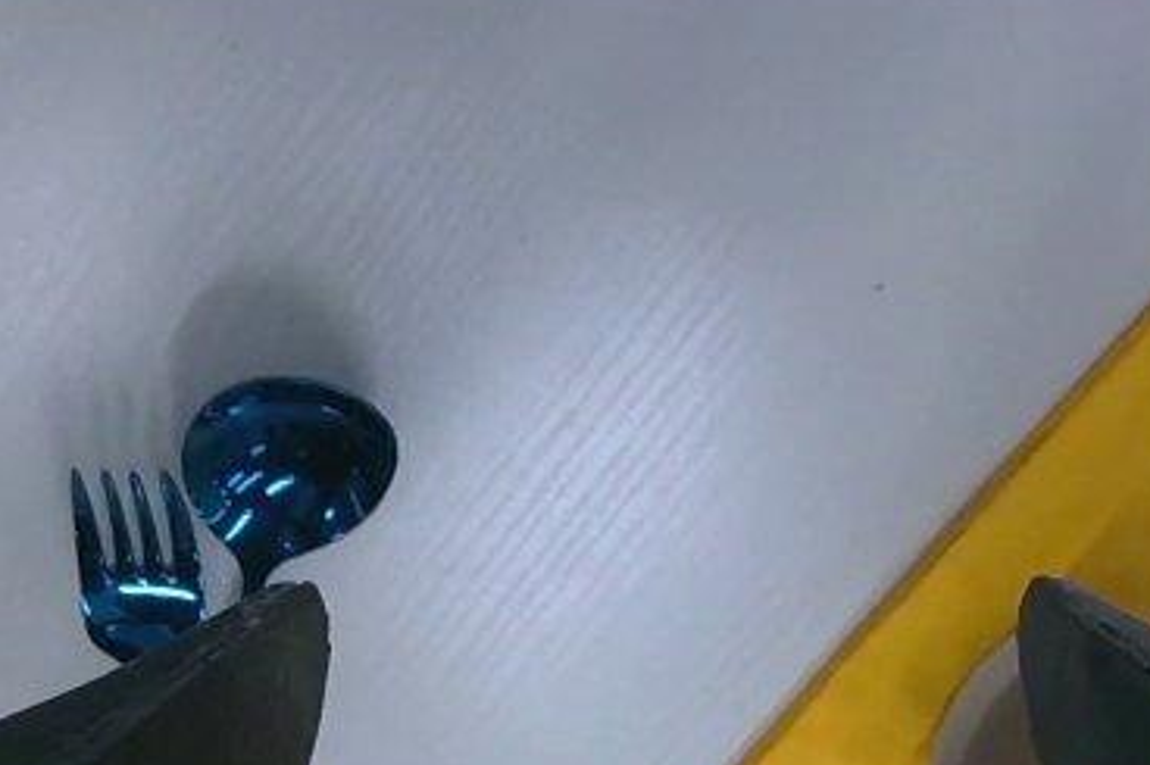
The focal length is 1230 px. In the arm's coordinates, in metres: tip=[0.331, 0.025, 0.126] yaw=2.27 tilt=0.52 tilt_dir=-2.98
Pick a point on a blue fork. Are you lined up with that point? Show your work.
Blue fork: at (135, 569)
Spot straight below the gripper: (514, 329)
Offset right in the image ≈ -0.081 m
Offset up in the image ≈ -0.043 m
Image right, in the arm's axes = (cos(yaw), sin(yaw)) = (cos(2.27), sin(2.27)) = (-0.644, 0.765)
Image up, in the arm's axes = (-sin(yaw), cos(yaw)) = (-0.765, -0.644)
Move = offset right × image right + offset up × image up = -0.081 × (-0.644, 0.765) + (-0.043) × (-0.765, -0.644) = (0.085, -0.034) m
Target = tip + move = (0.331, 0.025) + (0.085, -0.034) = (0.416, -0.009) m
Length of the move = √(0.085² + (-0.034)²) = 0.092 m
Lined up (within 0.02 m)? 0.092 ≥ 0.02, so no
